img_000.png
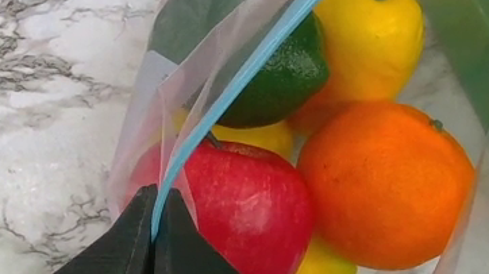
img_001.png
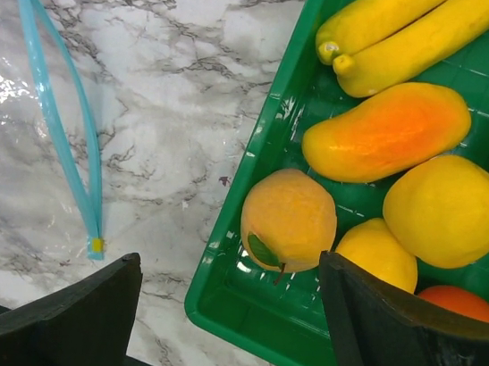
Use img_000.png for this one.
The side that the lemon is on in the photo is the right.
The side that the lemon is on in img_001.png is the right.
